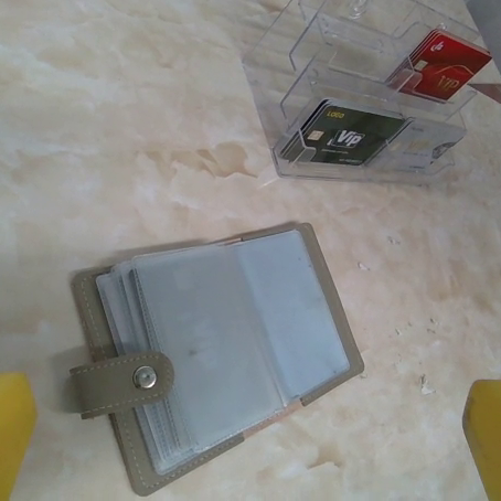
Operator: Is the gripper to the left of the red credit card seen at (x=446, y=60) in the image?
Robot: yes
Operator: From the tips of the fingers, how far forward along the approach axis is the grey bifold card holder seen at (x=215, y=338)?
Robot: 10.9 centimetres
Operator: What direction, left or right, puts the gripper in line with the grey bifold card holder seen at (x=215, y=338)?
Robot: left
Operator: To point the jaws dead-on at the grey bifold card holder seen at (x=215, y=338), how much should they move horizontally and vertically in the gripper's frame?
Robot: left by 1.7 centimetres / down by 7.1 centimetres
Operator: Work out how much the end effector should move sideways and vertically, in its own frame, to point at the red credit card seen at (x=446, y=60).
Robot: right by 16.0 centimetres / up by 5.0 centimetres
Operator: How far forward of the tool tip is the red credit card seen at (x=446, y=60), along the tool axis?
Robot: 31.1 centimetres
